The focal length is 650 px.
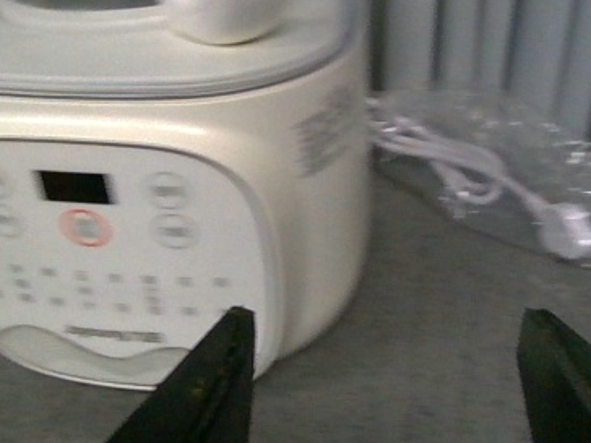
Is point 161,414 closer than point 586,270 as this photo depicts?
Yes

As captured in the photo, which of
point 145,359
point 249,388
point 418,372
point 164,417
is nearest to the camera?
point 164,417

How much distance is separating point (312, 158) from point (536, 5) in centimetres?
29.0

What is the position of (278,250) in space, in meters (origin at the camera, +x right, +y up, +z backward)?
(-0.007, -0.011, -0.260)

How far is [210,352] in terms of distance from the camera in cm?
8.7

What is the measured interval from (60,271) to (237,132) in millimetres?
102

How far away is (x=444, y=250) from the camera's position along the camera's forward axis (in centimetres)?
41.5

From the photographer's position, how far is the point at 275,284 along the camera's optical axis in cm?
26.7

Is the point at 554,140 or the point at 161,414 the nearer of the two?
the point at 161,414

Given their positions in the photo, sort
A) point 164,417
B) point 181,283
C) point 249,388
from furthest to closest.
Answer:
point 181,283
point 249,388
point 164,417

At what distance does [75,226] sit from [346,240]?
122 mm

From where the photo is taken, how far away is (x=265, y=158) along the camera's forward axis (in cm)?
24.2

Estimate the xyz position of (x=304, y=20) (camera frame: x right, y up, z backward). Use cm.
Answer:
(0.4, 8.4, -26.6)

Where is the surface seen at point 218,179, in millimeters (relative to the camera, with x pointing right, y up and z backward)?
(-28, 16, -236)

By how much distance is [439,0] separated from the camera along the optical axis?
468 mm

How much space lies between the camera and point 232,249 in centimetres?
25.5

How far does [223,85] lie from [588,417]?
0.585 feet

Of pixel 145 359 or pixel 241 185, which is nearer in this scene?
pixel 241 185

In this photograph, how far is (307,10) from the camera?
274 millimetres

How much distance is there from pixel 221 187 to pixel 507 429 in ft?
0.59

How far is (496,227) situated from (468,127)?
0.09 m

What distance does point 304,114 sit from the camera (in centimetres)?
24.7

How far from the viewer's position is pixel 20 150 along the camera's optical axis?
0.24 meters
